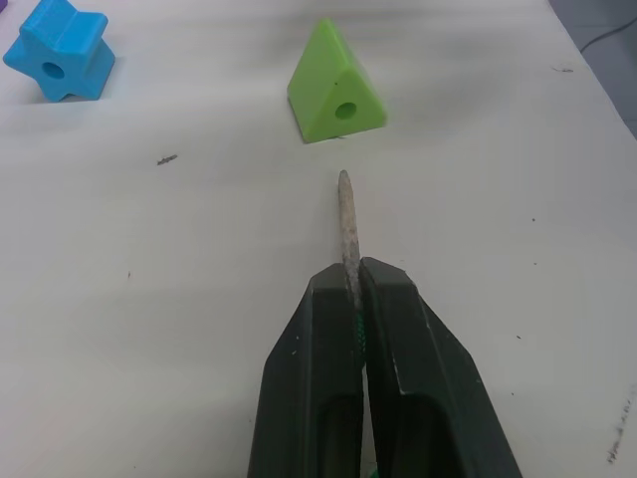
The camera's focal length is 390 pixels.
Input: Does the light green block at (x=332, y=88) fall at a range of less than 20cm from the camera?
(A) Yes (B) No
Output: (A) Yes
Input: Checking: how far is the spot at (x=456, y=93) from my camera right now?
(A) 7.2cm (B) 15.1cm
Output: (B) 15.1cm
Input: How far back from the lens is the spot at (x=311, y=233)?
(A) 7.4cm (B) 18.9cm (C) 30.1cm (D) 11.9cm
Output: (D) 11.9cm
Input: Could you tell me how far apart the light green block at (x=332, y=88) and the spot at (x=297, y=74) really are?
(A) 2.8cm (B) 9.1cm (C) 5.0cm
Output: (A) 2.8cm
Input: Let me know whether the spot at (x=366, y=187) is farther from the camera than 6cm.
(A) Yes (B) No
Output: (A) Yes
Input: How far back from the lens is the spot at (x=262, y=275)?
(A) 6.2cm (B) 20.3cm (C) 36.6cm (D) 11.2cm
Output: (D) 11.2cm
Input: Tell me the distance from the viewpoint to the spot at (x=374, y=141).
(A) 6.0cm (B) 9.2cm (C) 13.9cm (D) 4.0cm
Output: (C) 13.9cm
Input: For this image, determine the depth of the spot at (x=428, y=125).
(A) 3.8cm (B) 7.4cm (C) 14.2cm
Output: (C) 14.2cm
